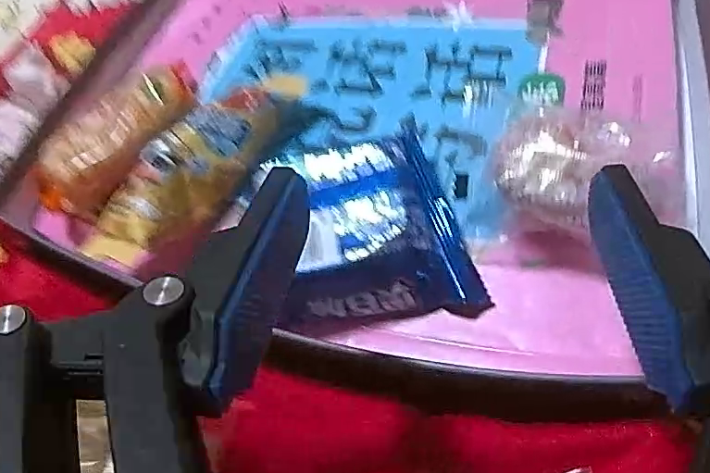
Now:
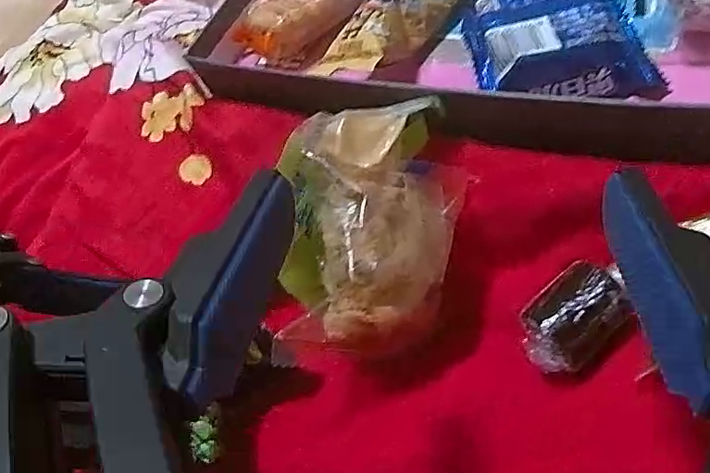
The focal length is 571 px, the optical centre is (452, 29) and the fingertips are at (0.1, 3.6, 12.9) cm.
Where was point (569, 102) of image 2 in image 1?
[343, 341]
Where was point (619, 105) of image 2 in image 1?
[406, 351]
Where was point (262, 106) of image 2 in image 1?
[54, 272]
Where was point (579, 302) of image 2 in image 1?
out of view
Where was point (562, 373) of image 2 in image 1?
out of view
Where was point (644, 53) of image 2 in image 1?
[463, 249]
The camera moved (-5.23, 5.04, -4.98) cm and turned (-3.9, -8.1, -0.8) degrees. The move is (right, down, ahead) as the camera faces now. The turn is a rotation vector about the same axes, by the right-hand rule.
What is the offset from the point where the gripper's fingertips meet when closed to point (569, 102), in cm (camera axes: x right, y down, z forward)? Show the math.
Same point in image 1: (343, 341)
Lens distortion: too large to triangulate
Estimated depth: about 18.9 cm
Right of the camera: about 4.0 cm
Down from the camera: about 2.5 cm
From the fingertips = (right, down, depth) - fingertips = (4.0, 2.5, 18.9) - (0.1, 3.6, 12.9) = (3.9, -1.1, 6.0) cm
Between the fingers? no
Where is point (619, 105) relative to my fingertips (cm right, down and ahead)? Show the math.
Same point in image 1: (406, 351)
Lens distortion: too large to triangulate
Estimated depth: about 18.3 cm
Right of the camera: about 5.6 cm
Down from the camera: about 2.5 cm
From the fingertips = (right, down, depth) - fingertips = (5.6, 2.5, 18.3) - (0.1, 3.6, 12.9) = (5.5, -1.1, 5.4) cm
Between the fingers? no
